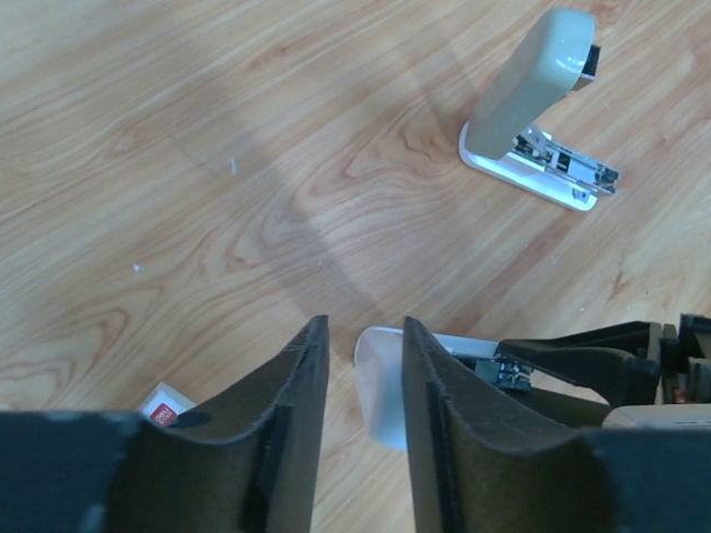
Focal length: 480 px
### depth from camera for pixel x=309, y=89
Measure in centimetres.
24.5 cm

### I want to know how far pixel x=63, y=299 is from the camera. Measure in centimetres.
20.8 cm

### how far is it pixel x=394, y=424 to pixel x=206, y=87
Measure in centimetres.
17.4 cm

### What's the distance from my viewpoint to pixel x=510, y=282 (centimetres)?
29.4 cm

### How far does pixel x=206, y=87 lie from the point of view of this shot (centimetres)?
22.7 cm

